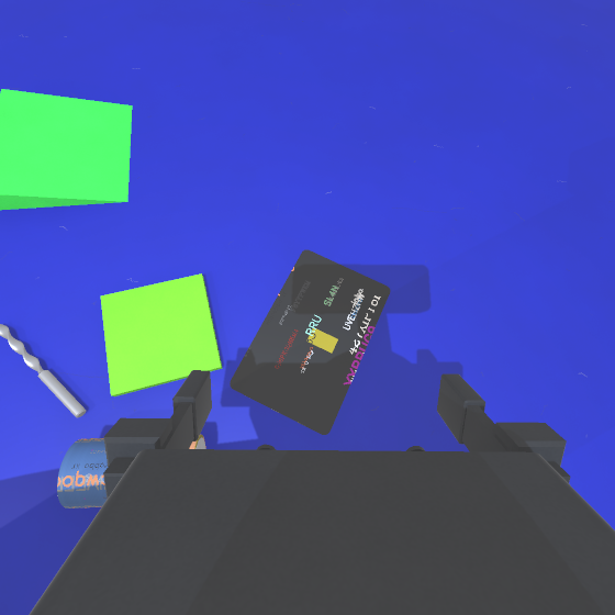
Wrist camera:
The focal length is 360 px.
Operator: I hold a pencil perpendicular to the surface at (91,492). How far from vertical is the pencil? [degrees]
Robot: about 31 degrees
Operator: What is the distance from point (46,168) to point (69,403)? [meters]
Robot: about 0.132 metres
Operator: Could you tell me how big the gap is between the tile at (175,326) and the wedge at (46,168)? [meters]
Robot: about 0.057 metres
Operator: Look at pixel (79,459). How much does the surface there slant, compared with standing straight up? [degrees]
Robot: about 65 degrees
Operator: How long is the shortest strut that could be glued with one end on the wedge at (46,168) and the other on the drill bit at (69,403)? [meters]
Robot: about 0.068 metres
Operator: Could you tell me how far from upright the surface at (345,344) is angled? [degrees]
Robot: about 90 degrees
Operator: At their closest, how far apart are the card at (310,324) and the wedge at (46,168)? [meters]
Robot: about 0.103 metres
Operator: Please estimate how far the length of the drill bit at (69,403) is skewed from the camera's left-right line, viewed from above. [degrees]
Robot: about 41 degrees
